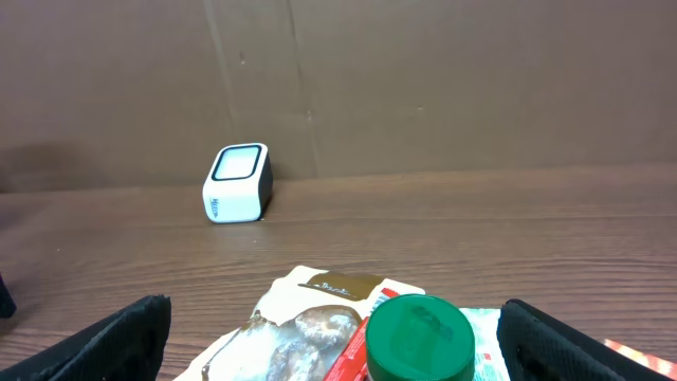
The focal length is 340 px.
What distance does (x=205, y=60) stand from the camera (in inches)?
23.72

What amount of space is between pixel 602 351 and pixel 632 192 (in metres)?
0.544

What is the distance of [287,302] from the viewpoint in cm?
32.1

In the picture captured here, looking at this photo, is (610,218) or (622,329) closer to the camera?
(622,329)

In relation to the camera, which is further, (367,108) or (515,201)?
(367,108)

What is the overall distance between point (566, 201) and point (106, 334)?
1.779 ft

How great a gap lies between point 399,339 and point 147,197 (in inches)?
24.95

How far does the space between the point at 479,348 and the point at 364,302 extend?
0.327 ft

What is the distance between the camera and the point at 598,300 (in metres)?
0.313

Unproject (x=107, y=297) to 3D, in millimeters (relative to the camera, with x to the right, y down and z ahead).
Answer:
(-273, 130, 407)

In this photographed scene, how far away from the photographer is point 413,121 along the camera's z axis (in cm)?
58.5

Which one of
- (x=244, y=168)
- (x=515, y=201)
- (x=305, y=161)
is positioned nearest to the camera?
(x=515, y=201)

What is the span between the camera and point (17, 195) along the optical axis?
0.793 meters

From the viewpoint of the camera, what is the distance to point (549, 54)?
0.509 m

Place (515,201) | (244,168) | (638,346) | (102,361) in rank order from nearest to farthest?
(102,361), (638,346), (515,201), (244,168)

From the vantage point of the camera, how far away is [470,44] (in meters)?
0.521

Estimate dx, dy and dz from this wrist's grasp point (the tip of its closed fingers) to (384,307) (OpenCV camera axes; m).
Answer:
(0.033, 0.044, 0.134)

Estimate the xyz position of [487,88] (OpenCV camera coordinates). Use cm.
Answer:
(24.1, -16.0, 54.3)

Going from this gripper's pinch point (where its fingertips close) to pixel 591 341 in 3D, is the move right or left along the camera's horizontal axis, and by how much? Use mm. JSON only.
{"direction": "right", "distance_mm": 51}

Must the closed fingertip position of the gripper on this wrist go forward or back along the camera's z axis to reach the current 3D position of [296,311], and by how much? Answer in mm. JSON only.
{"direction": "forward", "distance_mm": 215}

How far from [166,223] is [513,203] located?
538mm

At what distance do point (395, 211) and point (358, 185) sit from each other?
11.3 centimetres

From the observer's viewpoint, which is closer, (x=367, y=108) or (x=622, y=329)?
(x=622, y=329)

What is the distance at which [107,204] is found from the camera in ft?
2.204

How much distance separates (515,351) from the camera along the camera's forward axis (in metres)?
0.086

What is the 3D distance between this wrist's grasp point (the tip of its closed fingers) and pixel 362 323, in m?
0.206

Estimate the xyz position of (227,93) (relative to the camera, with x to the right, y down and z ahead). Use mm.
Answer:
(-195, -173, 621)
